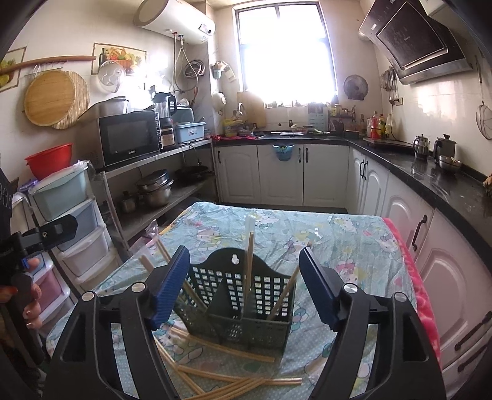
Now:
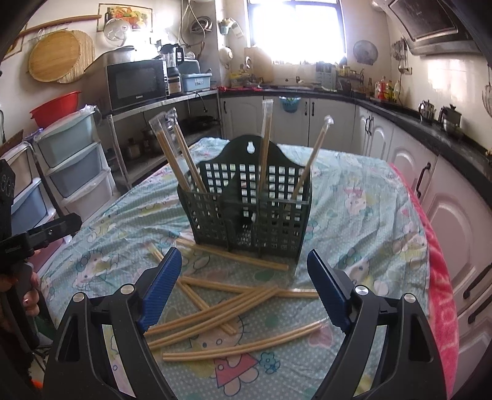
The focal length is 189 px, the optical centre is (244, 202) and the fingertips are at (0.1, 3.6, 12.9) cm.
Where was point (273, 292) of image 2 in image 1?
[260, 382]
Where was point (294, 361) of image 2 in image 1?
out of view
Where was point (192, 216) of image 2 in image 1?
[184, 316]
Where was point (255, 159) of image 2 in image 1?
[240, 269]
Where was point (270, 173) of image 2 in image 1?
[256, 281]
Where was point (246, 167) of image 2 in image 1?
[232, 275]
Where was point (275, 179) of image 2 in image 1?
[261, 286]
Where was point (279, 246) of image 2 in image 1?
[266, 340]
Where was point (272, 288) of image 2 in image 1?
[259, 379]
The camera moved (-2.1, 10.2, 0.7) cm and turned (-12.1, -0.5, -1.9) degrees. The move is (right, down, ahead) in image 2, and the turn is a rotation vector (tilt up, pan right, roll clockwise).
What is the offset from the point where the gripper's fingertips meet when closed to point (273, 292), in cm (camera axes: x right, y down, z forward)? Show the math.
Match in image 1: (260, 382)
Lens distortion: too large to triangulate
Depth ≈ 22.0 cm
Right of the camera ≈ 3.7 cm
Down from the camera ≈ 11.5 cm
Offset = (right, down, depth) - fingertips = (3.7, 11.5, 22.0) - (0.1, 3.6, 12.9) = (3.6, 7.9, 9.1) cm
Between the fingers? no
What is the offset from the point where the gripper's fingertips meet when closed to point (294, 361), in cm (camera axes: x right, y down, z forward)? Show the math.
Match in image 1: out of view, so can't triangulate
Depth ≈ 14.7 cm
Right of the camera ≈ 5.5 cm
Down from the camera ≈ 17.4 cm
Offset = (right, down, depth) - fingertips = (5.5, 17.4, 14.7) - (0.1, 3.6, 12.9) = (5.4, 13.8, 1.8) cm
Between the fingers? no
